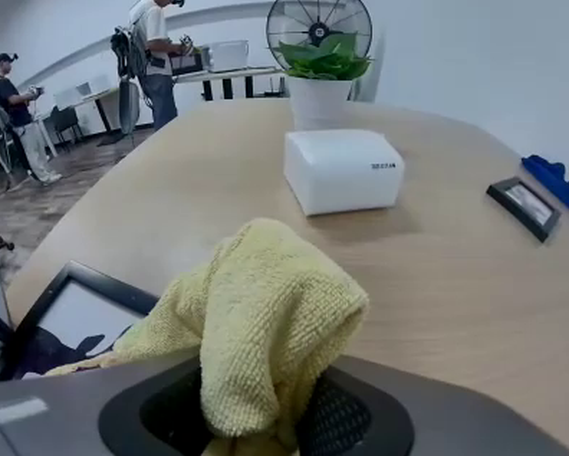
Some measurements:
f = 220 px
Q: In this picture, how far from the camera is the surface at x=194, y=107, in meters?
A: The surface at x=194, y=107 sits about 0.583 m away.
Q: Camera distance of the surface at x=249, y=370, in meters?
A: It's about 0.060 m away.
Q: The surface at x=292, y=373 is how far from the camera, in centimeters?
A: I'd estimate 6.9 cm.
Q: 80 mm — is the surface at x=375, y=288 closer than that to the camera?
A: no
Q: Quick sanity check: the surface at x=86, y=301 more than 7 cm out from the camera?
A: yes
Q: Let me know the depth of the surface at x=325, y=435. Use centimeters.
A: That's 6.3 cm.
